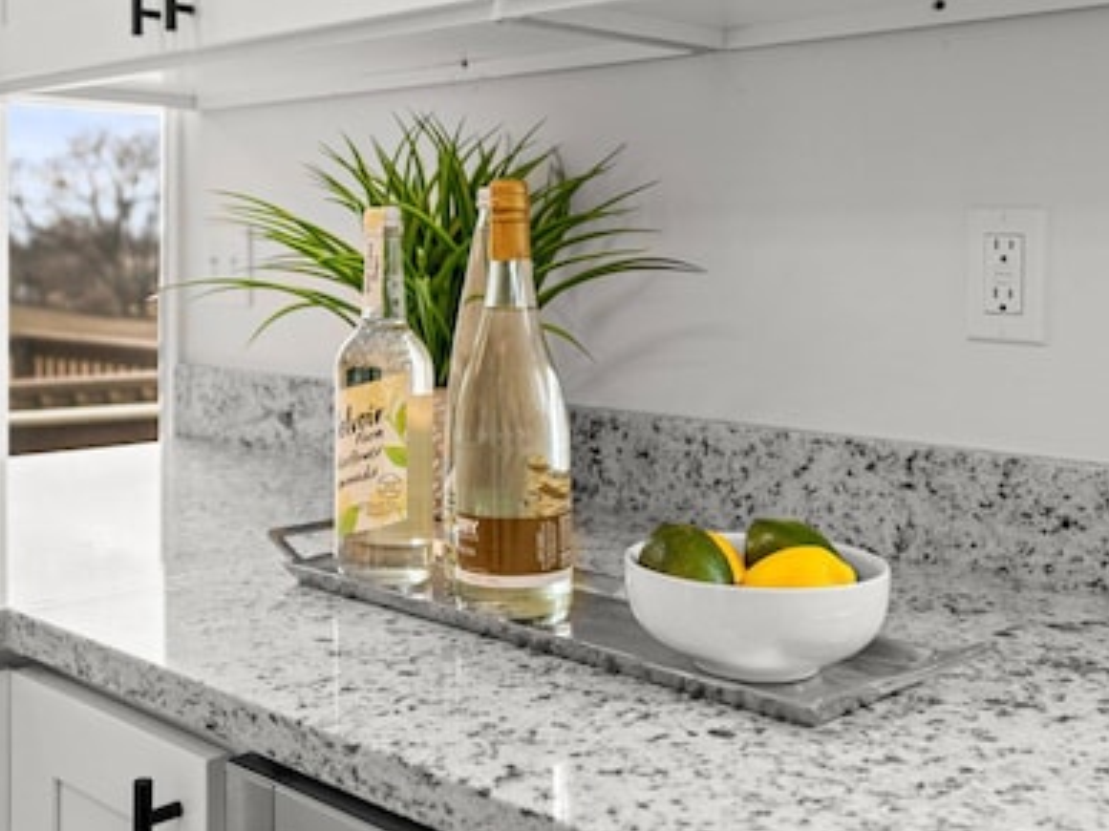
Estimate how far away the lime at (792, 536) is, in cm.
101.4
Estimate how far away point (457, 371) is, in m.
1.320
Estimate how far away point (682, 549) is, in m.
0.980
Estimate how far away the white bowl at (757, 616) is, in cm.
93.7
